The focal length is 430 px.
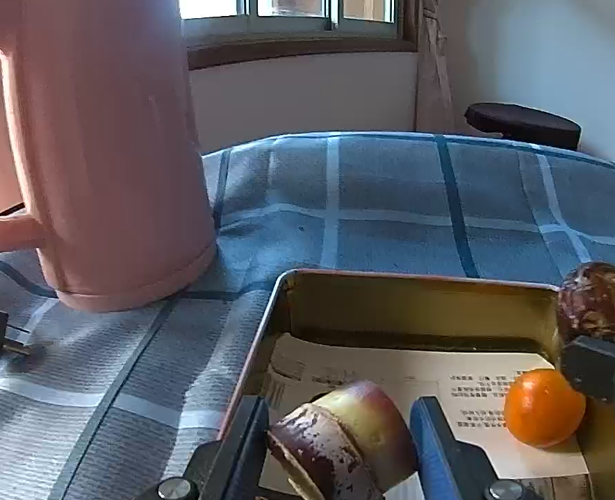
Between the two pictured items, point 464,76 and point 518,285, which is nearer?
point 518,285

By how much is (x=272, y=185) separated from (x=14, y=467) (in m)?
0.296

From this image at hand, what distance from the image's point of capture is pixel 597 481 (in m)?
0.128

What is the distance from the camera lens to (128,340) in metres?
0.236

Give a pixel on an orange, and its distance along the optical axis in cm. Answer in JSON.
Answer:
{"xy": [543, 407], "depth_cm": 14.6}

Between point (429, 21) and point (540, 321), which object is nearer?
point (540, 321)

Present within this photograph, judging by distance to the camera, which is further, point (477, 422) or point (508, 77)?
point (508, 77)

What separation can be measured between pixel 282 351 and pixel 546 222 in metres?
0.264

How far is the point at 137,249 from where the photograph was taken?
26.3 centimetres

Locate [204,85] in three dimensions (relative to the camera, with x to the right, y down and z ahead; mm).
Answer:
(-302, -482, 1163)

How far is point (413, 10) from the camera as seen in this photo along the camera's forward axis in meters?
2.058

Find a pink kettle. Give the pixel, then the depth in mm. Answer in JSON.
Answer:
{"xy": [89, 131], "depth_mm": 224}

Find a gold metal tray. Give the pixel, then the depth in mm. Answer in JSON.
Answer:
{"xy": [400, 297], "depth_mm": 212}

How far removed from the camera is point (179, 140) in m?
0.273

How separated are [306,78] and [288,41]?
0.605 feet

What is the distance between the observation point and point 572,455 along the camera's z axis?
5.83 inches

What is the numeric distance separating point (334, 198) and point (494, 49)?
2.438 meters

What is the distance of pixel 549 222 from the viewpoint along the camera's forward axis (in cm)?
33.2

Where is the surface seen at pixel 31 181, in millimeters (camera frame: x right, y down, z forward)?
(-174, -48, 227)

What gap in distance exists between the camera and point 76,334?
0.792ft
